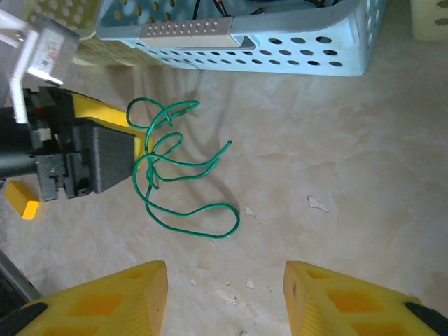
<question>In gripper terms, how much left/right and up/down until the tool tip points at the white label near <43, 49>, in inches? Roughly is fine. Just the number. Use signs: + is left and up.</question>
<answer>5, 3</answer>
<question>Along the approach vector, what's the offset from the TCP to the white label near <43, 49>, in inches? Roughly is fine. Just the number.</question>
<answer>5</answer>
